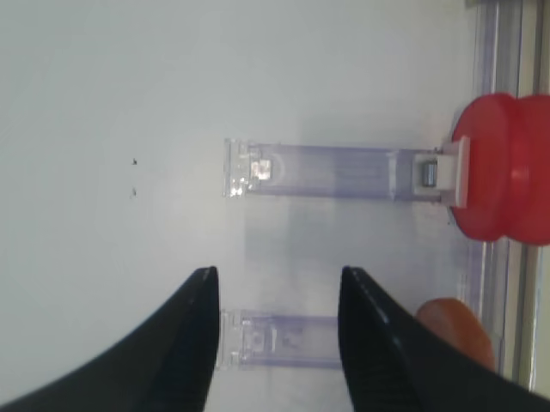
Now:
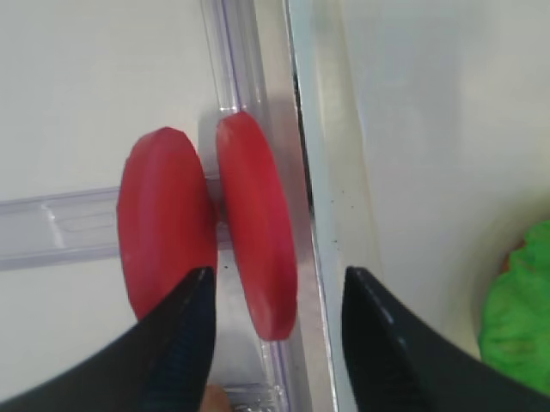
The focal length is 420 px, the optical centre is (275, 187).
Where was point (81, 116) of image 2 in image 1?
[373, 94]
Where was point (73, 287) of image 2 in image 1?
[330, 218]
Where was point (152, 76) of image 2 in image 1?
[430, 77]
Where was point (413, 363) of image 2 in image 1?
on the gripper
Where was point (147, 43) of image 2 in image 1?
[432, 55]
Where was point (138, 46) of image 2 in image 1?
[426, 56]
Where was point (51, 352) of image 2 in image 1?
[296, 268]
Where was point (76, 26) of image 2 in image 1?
[388, 37]
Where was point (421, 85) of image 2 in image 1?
out of view
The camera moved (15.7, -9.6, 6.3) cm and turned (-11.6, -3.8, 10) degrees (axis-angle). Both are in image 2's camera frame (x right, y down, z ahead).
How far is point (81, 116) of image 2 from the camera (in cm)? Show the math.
Match in image 1: (373, 94)
Lens distortion: small
Without the rotation = (373, 94) rotated by (11.6, 3.8, -10) degrees = (384, -23)
Shift in x = 384 - 81 = 303 px
Pixels from centre = 384 - 275 = 109 px
Depth = (focal length * move right - pixels from centre * move ahead) / shift = (420 * 15.7 - 109 * 6.3) / 303 = (6594 - 686.7) / 303 = 5907.3 / 303 = 19.5 cm
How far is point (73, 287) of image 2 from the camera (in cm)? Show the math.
Match in image 1: (330, 218)
Lens distortion: small
Without the rotation = (330, 218) rotated by (11.6, 3.8, -10) degrees = (356, 120)
Shift in x = 356 - 73 = 283 px
Pixels from centre = 356 - 275 = 81 px
Depth = (focal length * move right - pixels from centre * move ahead) / shift = (420 * 15.7 - 81 * 6.3) / 283 = (6594 - 510.3) / 283 = 6083.7 / 283 = 21.5 cm
